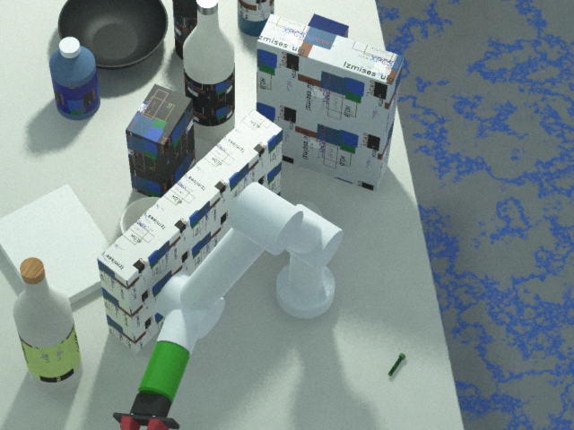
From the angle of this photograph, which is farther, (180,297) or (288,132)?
(288,132)

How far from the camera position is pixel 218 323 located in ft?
7.361

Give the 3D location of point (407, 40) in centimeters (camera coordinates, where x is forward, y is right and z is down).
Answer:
(348.6, 27.2, -39.4)

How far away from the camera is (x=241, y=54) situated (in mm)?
2495

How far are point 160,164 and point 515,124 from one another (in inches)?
51.98

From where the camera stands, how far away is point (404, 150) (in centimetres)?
240.8

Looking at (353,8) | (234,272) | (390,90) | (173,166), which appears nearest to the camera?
(234,272)

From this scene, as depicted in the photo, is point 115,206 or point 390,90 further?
point 115,206

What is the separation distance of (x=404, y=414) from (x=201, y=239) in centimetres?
37.8

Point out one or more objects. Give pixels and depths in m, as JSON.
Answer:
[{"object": "box", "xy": [184, 227], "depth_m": 2.078}]

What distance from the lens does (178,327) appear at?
2044 millimetres

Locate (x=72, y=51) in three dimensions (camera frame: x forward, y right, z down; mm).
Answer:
(2304, -320, -244)

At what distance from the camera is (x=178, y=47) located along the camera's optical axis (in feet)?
8.098

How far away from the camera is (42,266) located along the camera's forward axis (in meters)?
1.942

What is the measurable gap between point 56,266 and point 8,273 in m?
0.076

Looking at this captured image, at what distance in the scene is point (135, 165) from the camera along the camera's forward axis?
228.8cm

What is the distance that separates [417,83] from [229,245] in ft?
5.108

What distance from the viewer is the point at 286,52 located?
2154 millimetres
